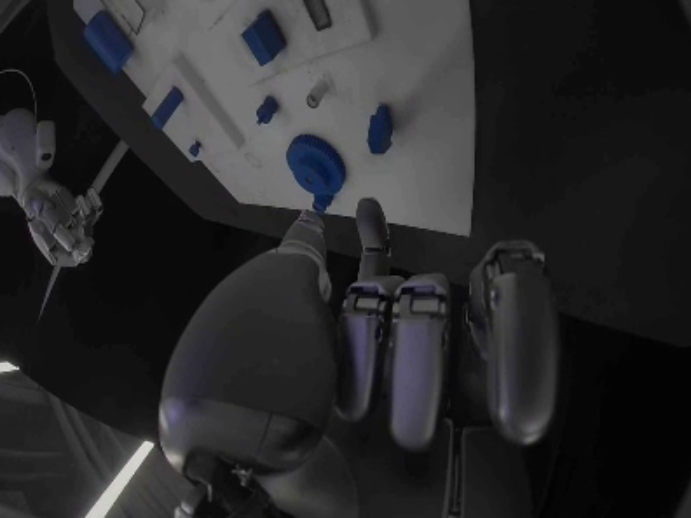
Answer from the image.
Find the true width of the knob at pixel x=314, y=164.
The breadth of the knob at pixel x=314, y=164 is about 4.6 centimeters.
I'd like the distance from the camera to the knob at pixel x=314, y=164.
Relative to the camera, the knob at pixel x=314, y=164 sits at a depth of 20.7 centimeters.
